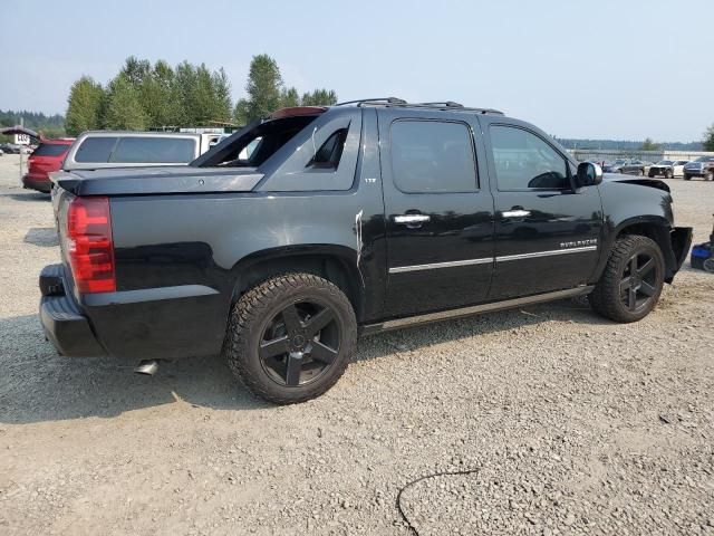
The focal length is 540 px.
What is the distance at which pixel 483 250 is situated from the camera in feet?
12.8

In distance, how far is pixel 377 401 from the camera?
3426 millimetres

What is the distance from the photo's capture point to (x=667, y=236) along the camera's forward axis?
507cm

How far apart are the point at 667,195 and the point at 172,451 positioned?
4.76 metres

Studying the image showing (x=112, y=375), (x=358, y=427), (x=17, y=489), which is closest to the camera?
(x=17, y=489)

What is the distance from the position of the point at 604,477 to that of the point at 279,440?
5.49 ft

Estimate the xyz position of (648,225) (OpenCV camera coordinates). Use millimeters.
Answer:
(2727, -401, 5043)

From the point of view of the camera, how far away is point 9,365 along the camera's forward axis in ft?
12.8

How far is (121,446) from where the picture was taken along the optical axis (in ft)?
9.59

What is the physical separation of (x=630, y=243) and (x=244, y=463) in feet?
12.5

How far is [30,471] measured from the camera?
8.78ft

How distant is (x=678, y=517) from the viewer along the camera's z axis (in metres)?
2.35

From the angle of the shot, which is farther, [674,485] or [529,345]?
[529,345]

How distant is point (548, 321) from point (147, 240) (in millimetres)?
3655

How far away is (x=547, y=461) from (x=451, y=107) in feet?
8.49

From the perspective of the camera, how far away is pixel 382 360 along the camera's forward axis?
4.10 metres

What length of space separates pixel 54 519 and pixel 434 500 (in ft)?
5.48

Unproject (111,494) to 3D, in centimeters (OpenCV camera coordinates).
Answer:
(-115, 105, 252)

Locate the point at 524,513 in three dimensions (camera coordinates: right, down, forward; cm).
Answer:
(74, 108, 238)

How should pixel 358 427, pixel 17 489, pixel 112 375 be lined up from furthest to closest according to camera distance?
pixel 112 375 > pixel 358 427 > pixel 17 489

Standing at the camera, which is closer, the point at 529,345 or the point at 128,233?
the point at 128,233

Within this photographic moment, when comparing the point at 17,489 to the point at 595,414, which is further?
the point at 595,414

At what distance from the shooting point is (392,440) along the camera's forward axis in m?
2.97
